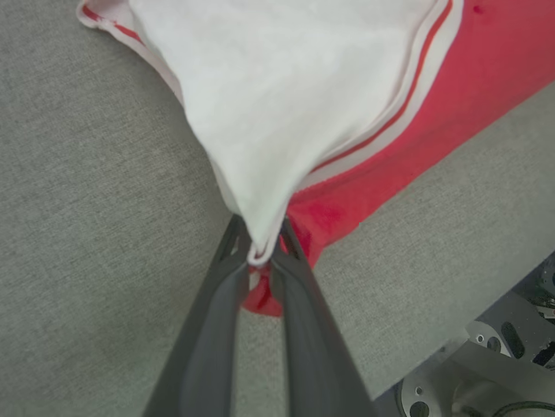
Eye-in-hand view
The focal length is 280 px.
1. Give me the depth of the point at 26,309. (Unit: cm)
11.8
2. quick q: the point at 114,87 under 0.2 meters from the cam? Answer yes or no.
Yes
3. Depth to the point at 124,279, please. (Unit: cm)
13.0
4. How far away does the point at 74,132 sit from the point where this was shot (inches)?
4.9
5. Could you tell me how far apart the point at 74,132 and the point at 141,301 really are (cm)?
8.9
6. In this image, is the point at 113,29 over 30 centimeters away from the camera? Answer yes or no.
No
